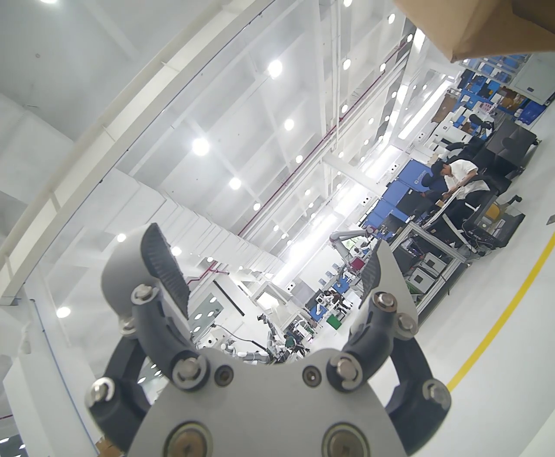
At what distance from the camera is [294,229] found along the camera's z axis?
8.285 meters
